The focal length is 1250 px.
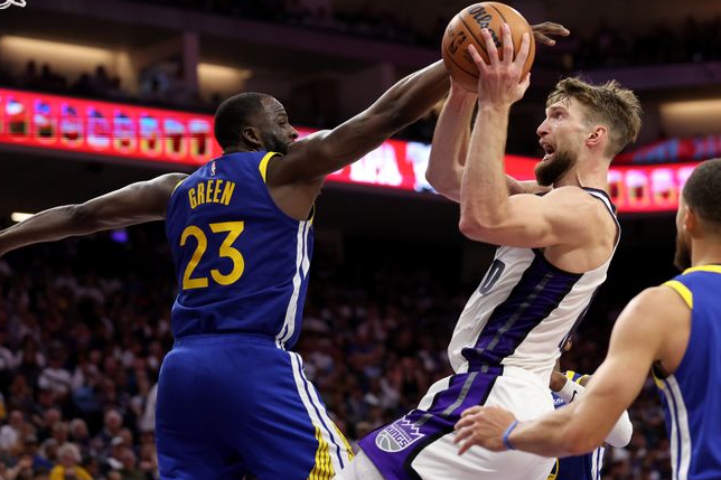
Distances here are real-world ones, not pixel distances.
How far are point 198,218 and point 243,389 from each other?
0.75 m

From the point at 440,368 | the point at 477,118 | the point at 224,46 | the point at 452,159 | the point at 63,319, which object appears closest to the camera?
the point at 477,118

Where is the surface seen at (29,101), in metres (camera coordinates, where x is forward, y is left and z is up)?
(17.73, 4.71, 1.97)

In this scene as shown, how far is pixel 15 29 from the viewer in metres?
23.1

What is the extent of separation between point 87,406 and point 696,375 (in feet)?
38.5

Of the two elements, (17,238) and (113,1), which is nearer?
(17,238)

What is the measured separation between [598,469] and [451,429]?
1.81m

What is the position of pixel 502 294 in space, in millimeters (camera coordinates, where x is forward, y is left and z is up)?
(4636, -523, -202)

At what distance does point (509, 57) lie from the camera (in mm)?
4347

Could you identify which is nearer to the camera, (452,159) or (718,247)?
(718,247)

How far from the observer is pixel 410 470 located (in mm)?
4436

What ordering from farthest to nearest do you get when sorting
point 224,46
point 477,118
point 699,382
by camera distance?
1. point 224,46
2. point 477,118
3. point 699,382

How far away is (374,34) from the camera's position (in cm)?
2571

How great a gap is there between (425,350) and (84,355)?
6.57 meters

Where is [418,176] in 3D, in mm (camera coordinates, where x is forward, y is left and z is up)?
(21356, -983, 1089)

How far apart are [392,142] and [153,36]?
18.6ft

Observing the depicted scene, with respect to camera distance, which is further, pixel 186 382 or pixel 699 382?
pixel 186 382

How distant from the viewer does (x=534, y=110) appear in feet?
94.3

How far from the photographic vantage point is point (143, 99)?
62.9ft

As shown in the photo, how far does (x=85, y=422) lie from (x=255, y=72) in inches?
534

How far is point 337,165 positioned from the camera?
503cm

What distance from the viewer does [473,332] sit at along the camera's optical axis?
4.68 meters

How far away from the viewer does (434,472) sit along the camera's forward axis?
4433 mm
